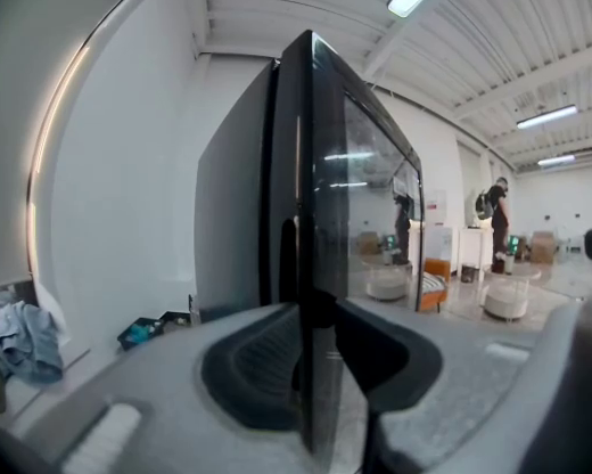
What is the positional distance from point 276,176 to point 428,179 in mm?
2623

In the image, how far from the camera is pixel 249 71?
4.288 ft

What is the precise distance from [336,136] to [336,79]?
0.177 feet

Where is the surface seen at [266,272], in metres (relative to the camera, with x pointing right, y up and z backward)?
(-0.020, -0.025, -0.120)

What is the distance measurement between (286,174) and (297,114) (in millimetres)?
42

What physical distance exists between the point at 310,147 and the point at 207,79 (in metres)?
2.123

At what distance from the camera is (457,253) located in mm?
2128

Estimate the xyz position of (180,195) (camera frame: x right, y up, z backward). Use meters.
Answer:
(-1.012, 0.338, -1.325)

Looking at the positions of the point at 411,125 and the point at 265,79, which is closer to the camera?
the point at 265,79

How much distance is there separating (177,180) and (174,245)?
0.563 metres

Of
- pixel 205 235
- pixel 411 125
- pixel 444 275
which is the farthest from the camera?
pixel 411 125

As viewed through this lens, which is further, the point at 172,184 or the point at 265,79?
the point at 172,184

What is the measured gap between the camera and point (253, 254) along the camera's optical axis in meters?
0.129

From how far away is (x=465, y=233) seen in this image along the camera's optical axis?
2001 mm

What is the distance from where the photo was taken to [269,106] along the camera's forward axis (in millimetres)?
109

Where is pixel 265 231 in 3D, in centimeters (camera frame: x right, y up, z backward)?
(-2.1, 0.3, -11.8)

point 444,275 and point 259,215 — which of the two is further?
point 444,275

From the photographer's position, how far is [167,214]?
1.305m

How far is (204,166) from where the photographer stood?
23.2 cm

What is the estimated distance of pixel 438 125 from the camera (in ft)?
6.121

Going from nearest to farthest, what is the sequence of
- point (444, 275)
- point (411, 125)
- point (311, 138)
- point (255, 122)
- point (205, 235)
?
point (311, 138)
point (255, 122)
point (205, 235)
point (444, 275)
point (411, 125)

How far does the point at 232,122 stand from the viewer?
0.147 metres

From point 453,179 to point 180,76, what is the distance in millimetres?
3761
